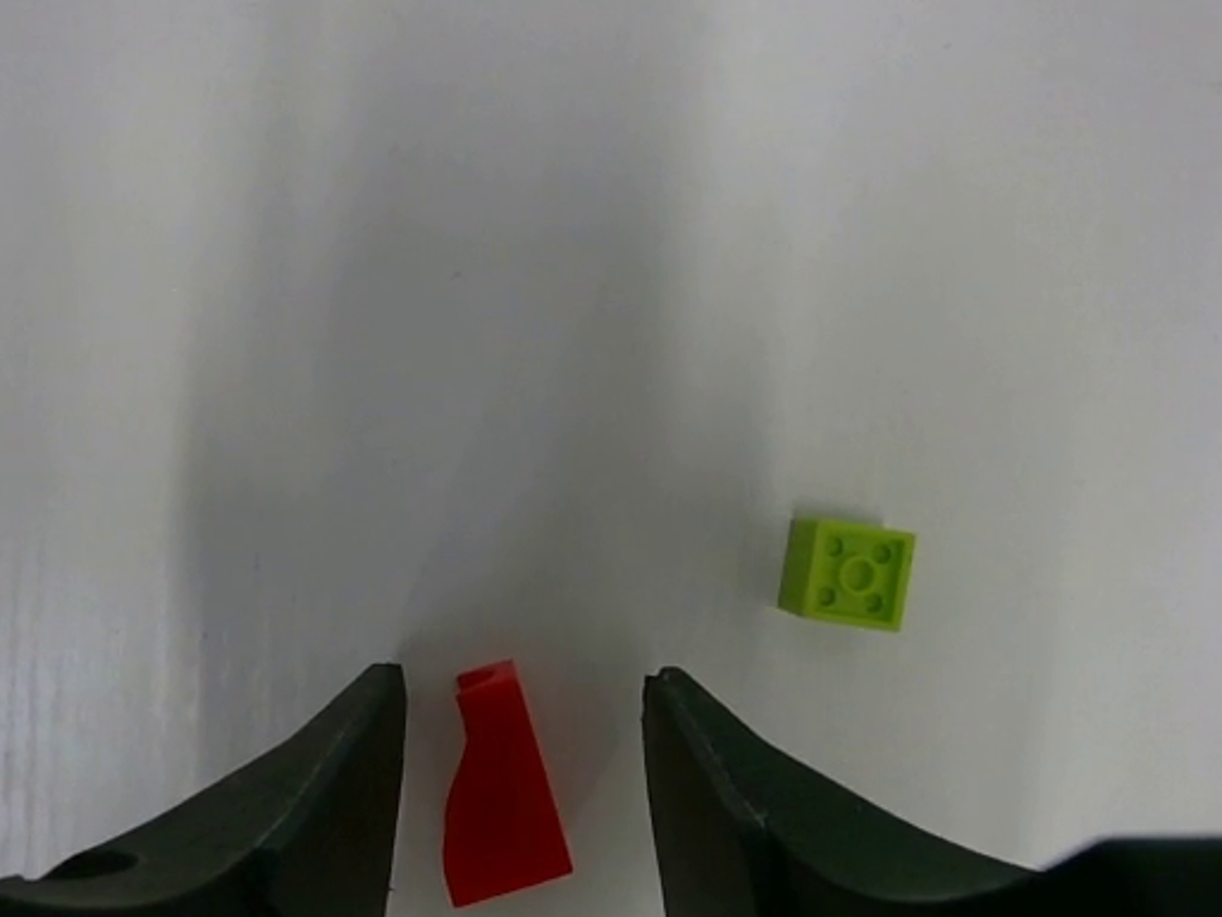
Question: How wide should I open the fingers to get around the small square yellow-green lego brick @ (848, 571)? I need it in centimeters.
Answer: 1.9 centimeters

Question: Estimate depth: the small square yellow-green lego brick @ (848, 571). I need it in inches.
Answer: 5.9 inches

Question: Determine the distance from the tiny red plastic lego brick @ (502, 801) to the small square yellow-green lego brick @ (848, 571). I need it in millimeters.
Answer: 65 millimeters

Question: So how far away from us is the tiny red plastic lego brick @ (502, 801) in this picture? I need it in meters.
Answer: 0.144 meters

